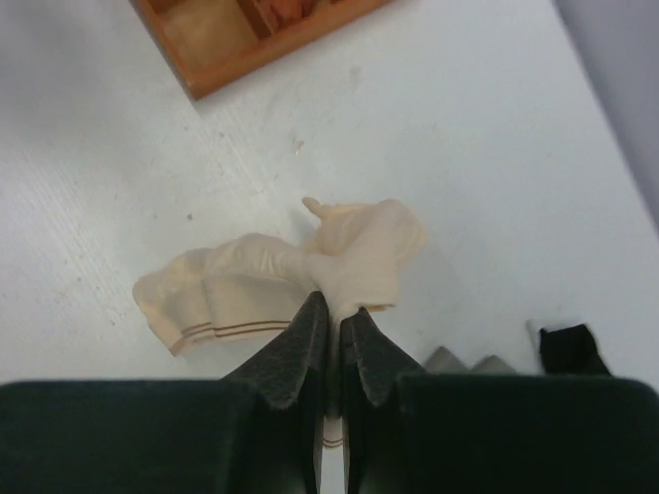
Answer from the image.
### Find the distance between point (x=481, y=222) and the camera.
roughly 49.7 cm

### Checking: how far is point (x=544, y=161) from my camera right now?
roughly 51.1 cm

### Determine the distance from point (x=481, y=222) to point (x=403, y=165).
roughly 11.1 cm

### Which is further into the scene, point (x=43, y=238) or point (x=403, y=165)?
point (x=403, y=165)

